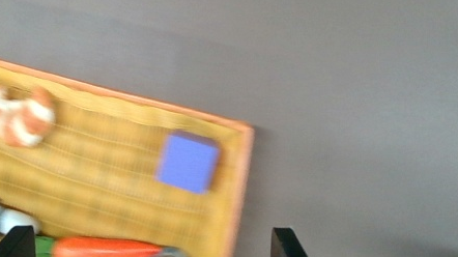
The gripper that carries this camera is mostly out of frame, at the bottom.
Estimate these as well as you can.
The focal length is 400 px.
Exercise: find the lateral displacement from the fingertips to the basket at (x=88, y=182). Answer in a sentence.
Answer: The horizontal offset in the image from the tool tip to the basket is 4.6 inches left.
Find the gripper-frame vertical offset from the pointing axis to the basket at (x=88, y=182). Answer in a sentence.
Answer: The TCP, moving up or down in the gripper's own frame to center on the basket at (x=88, y=182), needs to go 3.6 inches down.
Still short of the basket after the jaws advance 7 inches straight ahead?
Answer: Yes
